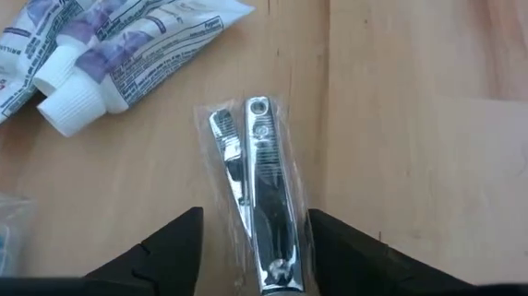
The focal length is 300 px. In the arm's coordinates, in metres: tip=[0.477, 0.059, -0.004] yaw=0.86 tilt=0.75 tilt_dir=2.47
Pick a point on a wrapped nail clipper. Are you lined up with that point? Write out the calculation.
Wrapped nail clipper: pixel (258, 217)
Spot straight below the gripper: (260, 218)
Offset right in the image ≈ -0.001 m
Offset up in the image ≈ -0.001 m
Image right, in the arm's axes = (cos(yaw), sin(yaw)) = (cos(0.86), sin(0.86)) = (0.652, 0.758)
Image up, in the arm's axes = (-sin(yaw), cos(yaw)) = (-0.758, 0.652)
Move = offset right × image right + offset up × image up = -0.001 × (0.652, 0.758) + (-0.001) × (-0.758, 0.652) = (0.000, -0.001) m
Target = tip + move = (0.477, 0.059) + (0.000, -0.001) = (0.477, 0.058) m
Length of the move = √(0.000² + (-0.001)²) = 0.001 m
Lined up (within 0.02 m)? 0.001 < 0.02, so yes
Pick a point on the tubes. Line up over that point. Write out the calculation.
Tubes: pixel (115, 50)
Spot straight below the gripper: (260, 218)
Offset right in the image ≈ -0.052 m
Offset up in the image ≈ 0.058 m
Image right, in the arm's axes = (cos(yaw), sin(yaw)) = (cos(0.86), sin(0.86)) = (0.652, 0.758)
Image up, in the arm's axes = (-sin(yaw), cos(yaw)) = (-0.758, 0.652)
Move = offset right × image right + offset up × image up = -0.052 × (0.652, 0.758) + 0.058 × (-0.758, 0.652) = (-0.078, -0.002) m
Target = tip + move = (0.477, 0.059) + (-0.078, -0.002) = (0.399, 0.057) m
Length of the move = √((-0.078)² + (-0.002)²) = 0.078 m
Lined up to begin with (within 0.02 m)? 0.078 ≥ 0.02, so no
